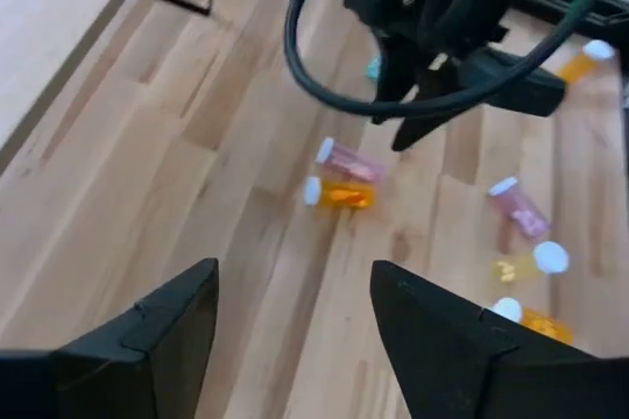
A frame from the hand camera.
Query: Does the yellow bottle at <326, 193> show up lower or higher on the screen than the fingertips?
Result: higher
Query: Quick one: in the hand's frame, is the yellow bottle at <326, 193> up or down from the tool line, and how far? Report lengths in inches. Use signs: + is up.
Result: -1.9
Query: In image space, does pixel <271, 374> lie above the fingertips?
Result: no
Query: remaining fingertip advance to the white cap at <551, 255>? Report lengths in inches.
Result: 7.4
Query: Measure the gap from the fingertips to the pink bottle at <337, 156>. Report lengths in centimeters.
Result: 29.1
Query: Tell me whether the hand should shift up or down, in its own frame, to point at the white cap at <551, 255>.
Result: down
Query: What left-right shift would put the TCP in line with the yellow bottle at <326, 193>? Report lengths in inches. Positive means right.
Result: +1.7
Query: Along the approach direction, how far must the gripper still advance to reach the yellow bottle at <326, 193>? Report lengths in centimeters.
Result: 24.4
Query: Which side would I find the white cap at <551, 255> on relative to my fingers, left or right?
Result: right
